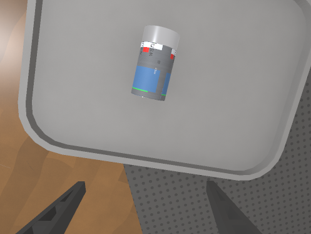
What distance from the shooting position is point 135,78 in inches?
7.23

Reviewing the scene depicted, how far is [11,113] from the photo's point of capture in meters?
0.206

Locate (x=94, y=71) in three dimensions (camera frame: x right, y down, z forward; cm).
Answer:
(-6.0, -4.5, 20.2)

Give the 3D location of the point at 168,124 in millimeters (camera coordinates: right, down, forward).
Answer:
(14, 8, 218)

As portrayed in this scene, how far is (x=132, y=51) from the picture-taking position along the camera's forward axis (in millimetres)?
201

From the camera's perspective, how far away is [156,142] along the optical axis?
22.1 cm

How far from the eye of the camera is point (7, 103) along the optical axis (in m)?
0.204

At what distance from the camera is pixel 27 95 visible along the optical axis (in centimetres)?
19.1

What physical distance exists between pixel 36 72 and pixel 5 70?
0.098 feet

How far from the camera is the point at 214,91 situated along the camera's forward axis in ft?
0.708

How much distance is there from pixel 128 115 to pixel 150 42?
0.078 meters

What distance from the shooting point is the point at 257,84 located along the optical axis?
0.219 meters

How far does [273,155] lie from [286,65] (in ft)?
0.333

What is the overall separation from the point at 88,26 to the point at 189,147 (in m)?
0.159

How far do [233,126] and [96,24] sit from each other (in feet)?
0.584

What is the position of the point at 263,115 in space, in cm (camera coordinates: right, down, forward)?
(12.3, -0.1, 22.6)

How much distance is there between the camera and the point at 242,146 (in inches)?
9.10
